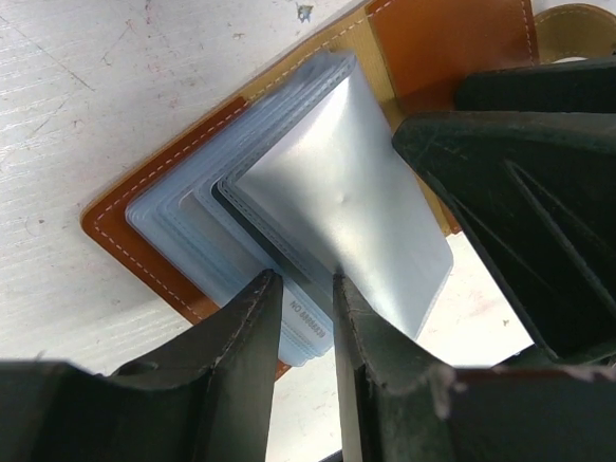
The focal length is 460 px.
Operator: Estimate depth: the spot at pixel 152,240.
Robot: 135 millimeters
Operator: Estimate the camera's range to the spot at pixel 602,348.
Robot: 110 millimeters
Operator: How far is the spot at pixel 615,159 from me, looking through this camera?
Robot: 95 millimeters
Operator: In terms of depth, which comes first from the camera: the spot at pixel 285,420 or the spot at pixel 577,217?
Robot: the spot at pixel 577,217
Operator: what is distance of the spot at pixel 222,165 to the camera
Robot: 129 millimeters
Operator: what is distance of the spot at pixel 497,139 to the camera
Robot: 114 millimeters
Operator: Please determine how far apart the spot at pixel 152,240 and the spot at pixel 615,159 are.
Robot: 120 millimeters
